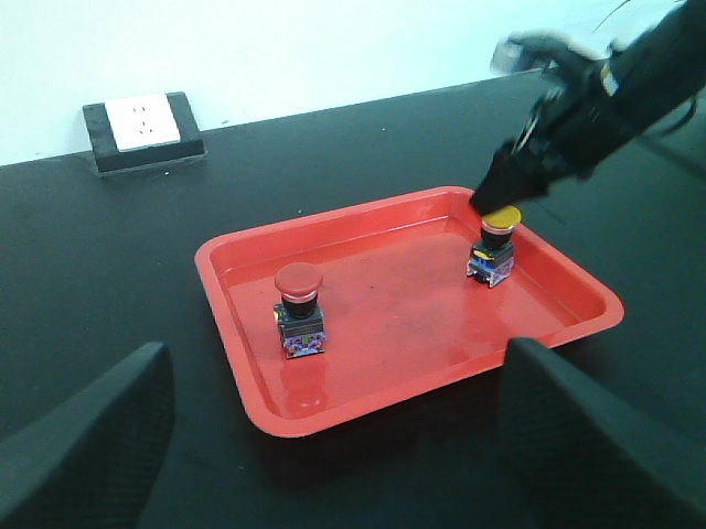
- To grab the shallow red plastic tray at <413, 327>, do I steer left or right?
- Right for the shallow red plastic tray at <413, 327>.
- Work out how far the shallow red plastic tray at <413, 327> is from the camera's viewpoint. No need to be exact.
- It's 49 centimetres away.
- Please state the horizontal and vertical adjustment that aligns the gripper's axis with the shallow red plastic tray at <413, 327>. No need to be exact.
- Move 7 centimetres to the right and 18 centimetres down.
